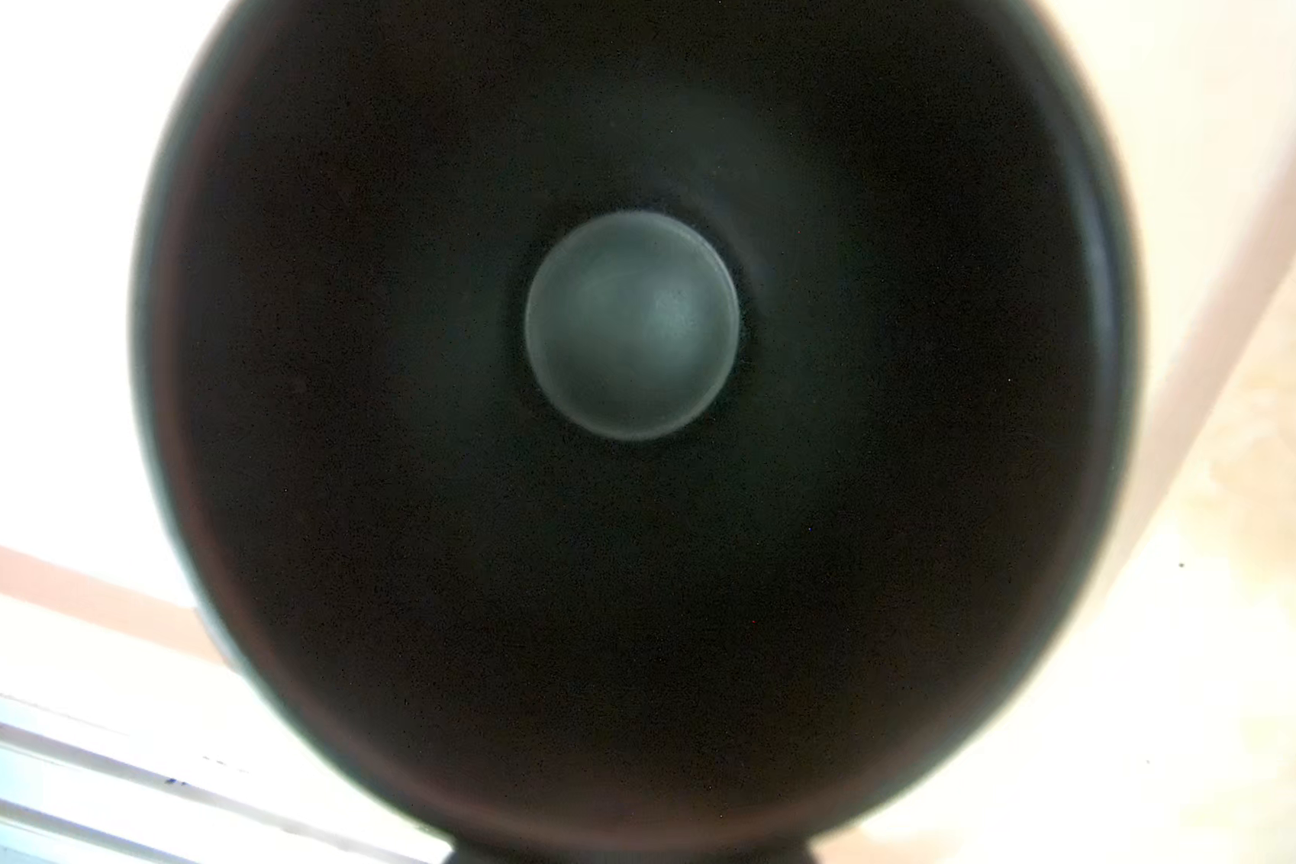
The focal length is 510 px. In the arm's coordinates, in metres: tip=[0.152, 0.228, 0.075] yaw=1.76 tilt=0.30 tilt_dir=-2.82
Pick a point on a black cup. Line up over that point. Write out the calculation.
Black cup: pixel (660, 643)
Spot straight below the gripper: (625, 527)
Gap right in the picture ≈ 0.007 m
Gap up in the picture ≈ 0.018 m (measured parallel to the ground, though from here the point appears below the landing spot)
Picture right, in the arm's axes = (cos(yaw), sin(yaw)) = (cos(1.76), sin(1.76)) = (-0.188, 0.982)
Picture up, in the arm's axes = (-sin(yaw), cos(yaw)) = (-0.982, -0.188)
Move = gap right · picture right + gap up · picture up = 0.007 · (-0.188, 0.982) + 0.018 · (-0.982, -0.188) = (-0.019, 0.003) m
New position = tip + move = (0.152, 0.228) + (-0.019, 0.003) = (0.133, 0.231) m
Distance to move = √((-0.019)² + 0.003²) = 0.019 m
Lined up before moving (within 0.02 m)? 0.019 < 0.02, so yes
